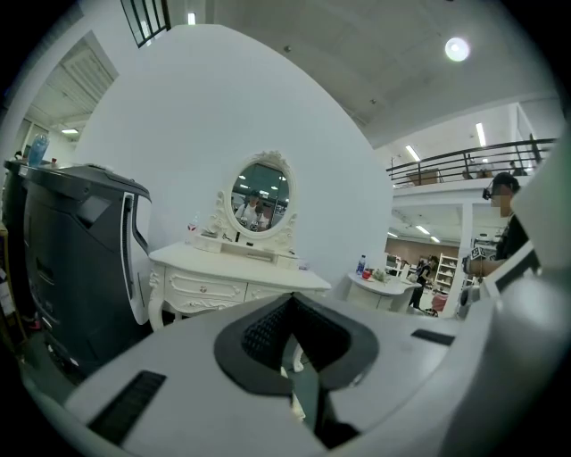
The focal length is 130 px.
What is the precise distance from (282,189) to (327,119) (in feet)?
3.240

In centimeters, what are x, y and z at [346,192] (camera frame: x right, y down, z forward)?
(59.1, -35.5, 125.4)

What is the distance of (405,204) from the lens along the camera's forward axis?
106.02 inches

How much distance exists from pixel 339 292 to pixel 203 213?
1.392 m

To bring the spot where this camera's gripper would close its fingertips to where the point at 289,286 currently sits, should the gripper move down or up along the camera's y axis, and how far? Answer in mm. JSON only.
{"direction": "down", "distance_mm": 250}

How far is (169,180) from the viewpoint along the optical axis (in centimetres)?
73.7

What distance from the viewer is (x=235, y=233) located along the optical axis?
36.03 inches

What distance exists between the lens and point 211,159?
838 millimetres

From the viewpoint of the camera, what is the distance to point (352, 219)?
128.2 centimetres

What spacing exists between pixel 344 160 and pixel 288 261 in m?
1.160

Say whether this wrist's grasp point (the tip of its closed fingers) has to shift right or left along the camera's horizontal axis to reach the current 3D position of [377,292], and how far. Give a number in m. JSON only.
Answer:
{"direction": "right", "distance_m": 0.674}

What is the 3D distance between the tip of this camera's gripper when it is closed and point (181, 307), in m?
0.714

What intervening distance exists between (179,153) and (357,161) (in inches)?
66.19

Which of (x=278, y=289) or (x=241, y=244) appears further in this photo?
(x=241, y=244)

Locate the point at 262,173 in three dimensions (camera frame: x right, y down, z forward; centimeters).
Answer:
(-19.3, -43.0, 101.1)

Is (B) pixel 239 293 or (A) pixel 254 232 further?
(A) pixel 254 232

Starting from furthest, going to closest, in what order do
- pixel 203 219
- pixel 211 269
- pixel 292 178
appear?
pixel 292 178 → pixel 203 219 → pixel 211 269

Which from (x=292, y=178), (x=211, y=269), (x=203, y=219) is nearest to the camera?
(x=211, y=269)

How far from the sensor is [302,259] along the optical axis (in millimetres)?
1094

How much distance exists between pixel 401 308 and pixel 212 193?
2.094m

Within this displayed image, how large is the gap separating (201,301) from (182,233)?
507 millimetres

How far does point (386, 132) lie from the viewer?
11.702 ft

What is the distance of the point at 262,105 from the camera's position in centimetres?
93.4

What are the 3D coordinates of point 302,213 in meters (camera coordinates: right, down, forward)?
(0.121, -0.116, 1.089)

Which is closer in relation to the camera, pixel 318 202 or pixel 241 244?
pixel 241 244

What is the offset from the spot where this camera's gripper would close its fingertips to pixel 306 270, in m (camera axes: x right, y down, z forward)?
(0.134, 0.264, 0.852)

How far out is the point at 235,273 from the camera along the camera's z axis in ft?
1.976
